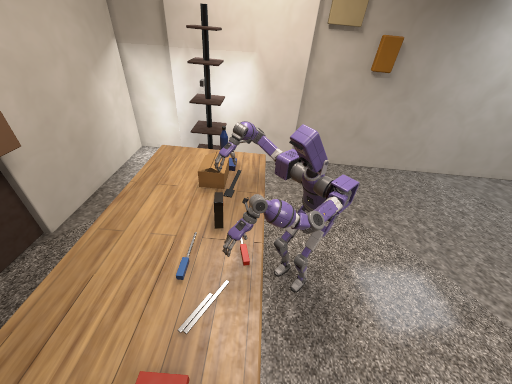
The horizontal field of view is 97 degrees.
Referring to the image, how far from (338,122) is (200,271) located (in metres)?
3.19

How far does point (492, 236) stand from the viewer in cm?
274.6

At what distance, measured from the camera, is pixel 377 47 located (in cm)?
286.5

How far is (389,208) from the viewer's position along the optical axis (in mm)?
3027

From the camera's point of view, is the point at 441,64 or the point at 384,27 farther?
the point at 441,64

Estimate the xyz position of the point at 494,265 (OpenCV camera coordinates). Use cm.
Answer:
(252.2, 77.7, 238.7)

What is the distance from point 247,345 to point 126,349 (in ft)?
1.40

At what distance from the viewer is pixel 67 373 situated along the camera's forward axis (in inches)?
28.70

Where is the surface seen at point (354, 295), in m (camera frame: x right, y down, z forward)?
(0.868, 0.912, 1.990)

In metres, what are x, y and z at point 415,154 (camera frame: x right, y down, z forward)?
(2.624, -0.617, 3.714)

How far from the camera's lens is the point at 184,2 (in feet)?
8.51

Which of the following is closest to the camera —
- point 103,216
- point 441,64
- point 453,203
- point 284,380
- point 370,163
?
point 103,216

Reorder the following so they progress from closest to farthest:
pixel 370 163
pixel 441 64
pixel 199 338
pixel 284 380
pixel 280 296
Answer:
1. pixel 199 338
2. pixel 284 380
3. pixel 280 296
4. pixel 441 64
5. pixel 370 163

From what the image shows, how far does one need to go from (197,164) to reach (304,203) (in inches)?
35.27

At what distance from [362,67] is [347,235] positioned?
2.23 m

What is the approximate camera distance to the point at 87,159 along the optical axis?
2634 millimetres

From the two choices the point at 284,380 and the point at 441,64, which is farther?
the point at 441,64

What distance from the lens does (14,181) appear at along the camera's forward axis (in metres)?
1.88

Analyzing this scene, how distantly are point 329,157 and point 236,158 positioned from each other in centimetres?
243.3

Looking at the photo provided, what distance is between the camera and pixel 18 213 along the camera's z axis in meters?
1.99

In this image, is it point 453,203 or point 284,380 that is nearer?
point 284,380

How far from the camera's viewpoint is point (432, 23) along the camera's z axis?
269.8 centimetres

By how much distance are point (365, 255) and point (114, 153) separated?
3410 millimetres
